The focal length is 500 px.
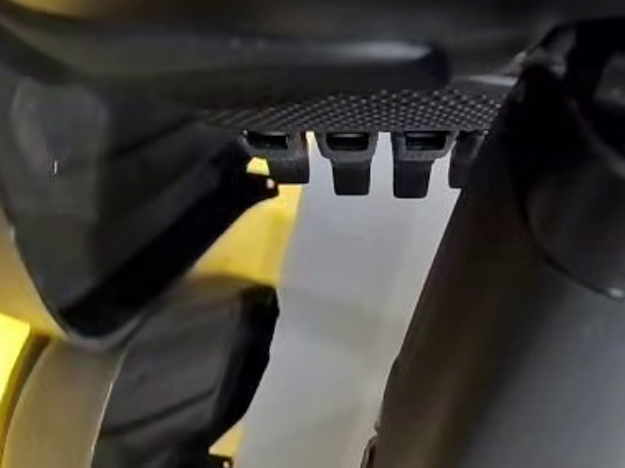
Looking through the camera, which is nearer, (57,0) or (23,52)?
(57,0)

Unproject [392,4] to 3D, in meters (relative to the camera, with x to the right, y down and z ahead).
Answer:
(0.008, -0.024, 0.050)

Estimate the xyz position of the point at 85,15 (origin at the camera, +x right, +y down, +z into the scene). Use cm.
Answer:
(-2.5, -2.4, 5.9)

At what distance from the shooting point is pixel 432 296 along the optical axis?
0.069 metres

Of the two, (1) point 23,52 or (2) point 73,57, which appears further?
(1) point 23,52

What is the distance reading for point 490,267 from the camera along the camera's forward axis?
5.9cm

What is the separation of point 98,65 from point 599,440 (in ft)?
0.251

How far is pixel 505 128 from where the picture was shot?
5.9cm

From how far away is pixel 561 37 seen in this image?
0.052 m

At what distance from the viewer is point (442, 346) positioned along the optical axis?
6.6cm

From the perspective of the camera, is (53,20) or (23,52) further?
(23,52)

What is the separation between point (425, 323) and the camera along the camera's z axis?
70mm

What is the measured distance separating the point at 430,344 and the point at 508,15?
0.140ft

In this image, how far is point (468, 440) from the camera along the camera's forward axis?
0.065 meters

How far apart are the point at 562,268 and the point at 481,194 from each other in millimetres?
14

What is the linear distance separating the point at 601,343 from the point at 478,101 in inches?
1.62

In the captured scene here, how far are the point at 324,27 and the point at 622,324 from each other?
0.153 ft

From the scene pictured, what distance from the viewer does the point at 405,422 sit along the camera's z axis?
72mm

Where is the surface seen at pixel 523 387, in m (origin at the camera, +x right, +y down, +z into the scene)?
(0.026, 0.019, 0.059)

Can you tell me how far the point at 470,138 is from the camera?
12.2 centimetres

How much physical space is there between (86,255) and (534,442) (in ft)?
0.643
